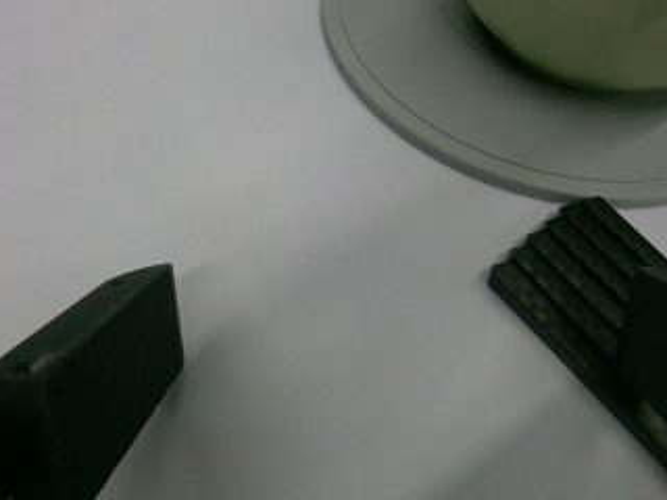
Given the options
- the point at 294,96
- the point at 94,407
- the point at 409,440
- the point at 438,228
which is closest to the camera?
the point at 94,407

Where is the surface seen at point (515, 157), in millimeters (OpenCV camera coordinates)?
(49, -25, 119)

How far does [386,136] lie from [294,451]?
8.4cm

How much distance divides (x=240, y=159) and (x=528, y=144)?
0.079m

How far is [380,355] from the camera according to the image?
0.330 ft

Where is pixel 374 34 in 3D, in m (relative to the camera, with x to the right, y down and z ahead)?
(0.013, -0.067, 0.141)

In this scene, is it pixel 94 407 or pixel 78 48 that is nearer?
pixel 94 407

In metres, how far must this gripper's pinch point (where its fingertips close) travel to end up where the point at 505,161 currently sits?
0.044

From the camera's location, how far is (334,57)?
0.462ft

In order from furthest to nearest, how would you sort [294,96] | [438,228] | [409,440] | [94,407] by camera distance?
[294,96] → [438,228] → [409,440] → [94,407]

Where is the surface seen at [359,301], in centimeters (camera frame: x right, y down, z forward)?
(0.6, 1.2, 10.6)

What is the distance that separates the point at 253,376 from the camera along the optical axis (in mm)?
99

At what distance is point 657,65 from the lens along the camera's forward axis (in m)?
0.102

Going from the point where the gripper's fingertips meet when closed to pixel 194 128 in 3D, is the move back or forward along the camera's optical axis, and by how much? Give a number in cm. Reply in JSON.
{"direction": "forward", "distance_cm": 1.8}

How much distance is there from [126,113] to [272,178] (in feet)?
0.162

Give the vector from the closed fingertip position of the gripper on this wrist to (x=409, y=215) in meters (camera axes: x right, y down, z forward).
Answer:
(0.004, -0.016, 0.003)

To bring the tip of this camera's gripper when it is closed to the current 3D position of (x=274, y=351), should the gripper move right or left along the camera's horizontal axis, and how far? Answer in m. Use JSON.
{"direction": "left", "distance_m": 0.029}

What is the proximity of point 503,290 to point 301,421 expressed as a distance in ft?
0.177

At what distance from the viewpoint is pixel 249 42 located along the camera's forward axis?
146mm

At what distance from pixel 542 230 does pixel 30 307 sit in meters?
0.123

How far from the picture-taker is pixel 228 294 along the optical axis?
108 millimetres

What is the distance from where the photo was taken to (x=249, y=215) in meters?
0.118

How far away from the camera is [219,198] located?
0.120 m

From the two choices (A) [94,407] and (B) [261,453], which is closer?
(A) [94,407]

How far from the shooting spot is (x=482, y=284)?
10.7 centimetres

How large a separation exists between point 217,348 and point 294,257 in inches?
1.09
